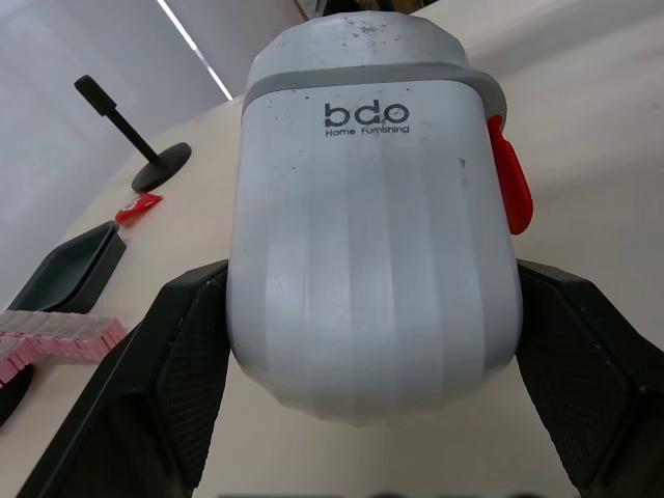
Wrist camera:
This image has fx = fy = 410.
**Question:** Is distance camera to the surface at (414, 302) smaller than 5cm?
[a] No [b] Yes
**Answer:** [a]

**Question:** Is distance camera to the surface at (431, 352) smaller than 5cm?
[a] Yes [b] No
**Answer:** [b]

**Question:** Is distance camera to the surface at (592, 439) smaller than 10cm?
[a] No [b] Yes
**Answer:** [b]

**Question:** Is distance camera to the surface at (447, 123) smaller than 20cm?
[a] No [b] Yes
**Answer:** [b]

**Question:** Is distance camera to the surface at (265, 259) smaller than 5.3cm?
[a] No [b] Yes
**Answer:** [a]

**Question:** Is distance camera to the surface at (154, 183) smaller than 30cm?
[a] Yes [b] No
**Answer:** [b]

